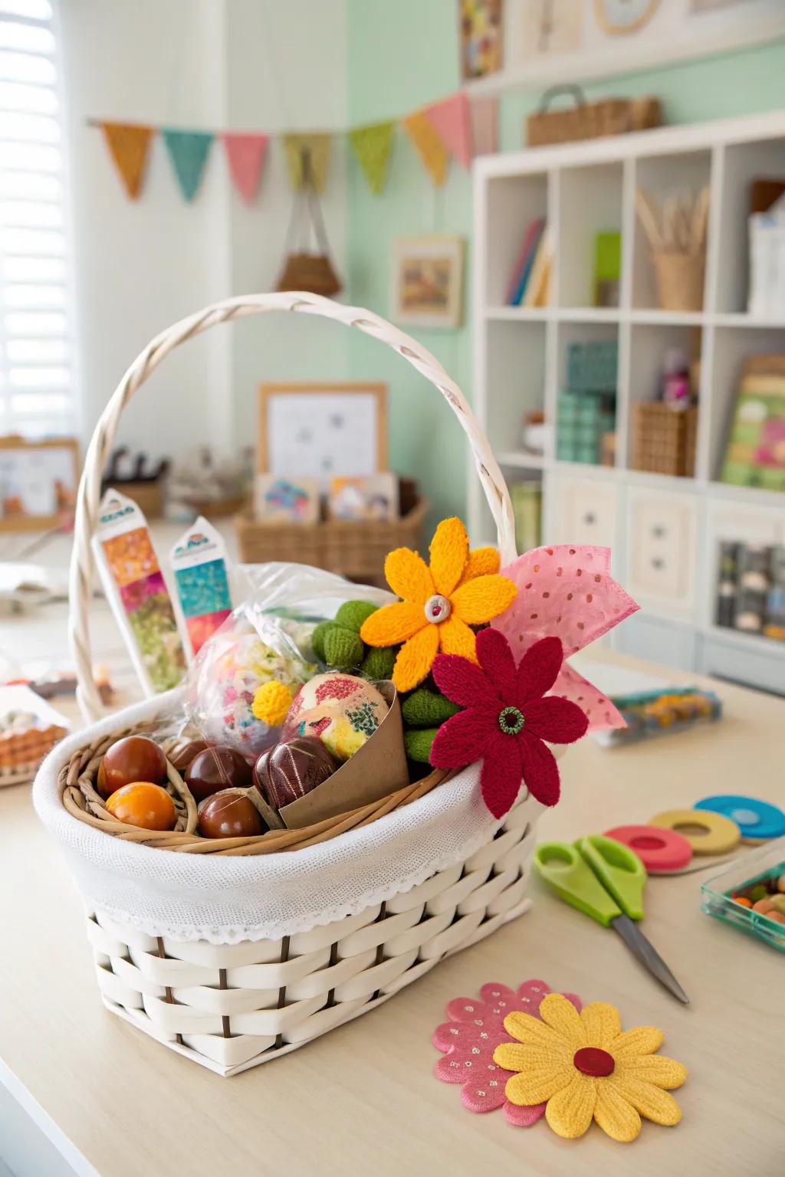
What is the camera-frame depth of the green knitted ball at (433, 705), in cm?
81.3
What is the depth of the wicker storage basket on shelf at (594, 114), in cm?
265.0
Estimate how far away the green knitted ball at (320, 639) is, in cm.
91.6
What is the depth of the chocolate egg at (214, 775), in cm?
82.1
